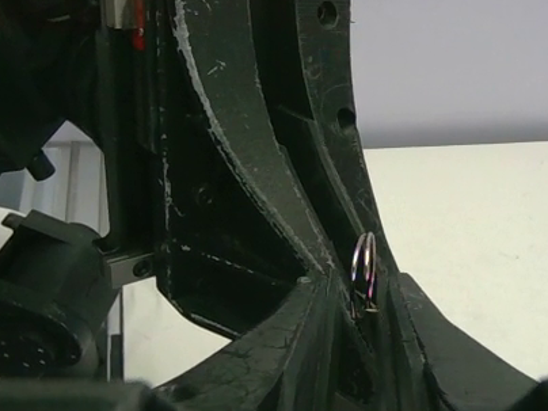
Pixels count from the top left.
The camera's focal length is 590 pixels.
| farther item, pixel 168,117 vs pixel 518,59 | pixel 518,59 |
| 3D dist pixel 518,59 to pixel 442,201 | 8.0 in |
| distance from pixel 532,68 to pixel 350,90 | 24.0 in |
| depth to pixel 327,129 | 6.8 in |
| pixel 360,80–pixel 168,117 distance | 21.0 in |
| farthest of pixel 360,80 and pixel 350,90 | pixel 360,80 |
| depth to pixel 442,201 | 26.0 in |
